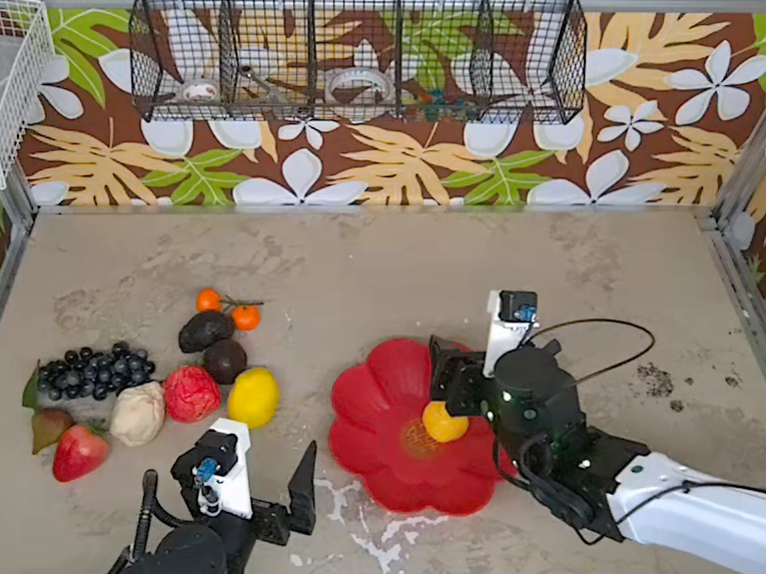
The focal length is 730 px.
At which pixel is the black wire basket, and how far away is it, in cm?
(506, 36), 98.1 cm
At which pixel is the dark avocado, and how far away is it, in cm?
(197, 331), 102.1 cm
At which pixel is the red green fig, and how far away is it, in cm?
(49, 423), 93.5 cm
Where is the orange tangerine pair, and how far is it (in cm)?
(246, 315), 105.8 cm
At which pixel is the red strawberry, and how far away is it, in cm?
(81, 450), 91.3 cm
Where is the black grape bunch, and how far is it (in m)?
(82, 373), 0.974 m
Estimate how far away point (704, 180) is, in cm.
122.6
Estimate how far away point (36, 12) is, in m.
0.91
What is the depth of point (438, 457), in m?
0.95
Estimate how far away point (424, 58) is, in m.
1.00
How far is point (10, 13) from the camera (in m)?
0.93
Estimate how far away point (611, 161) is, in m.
1.18
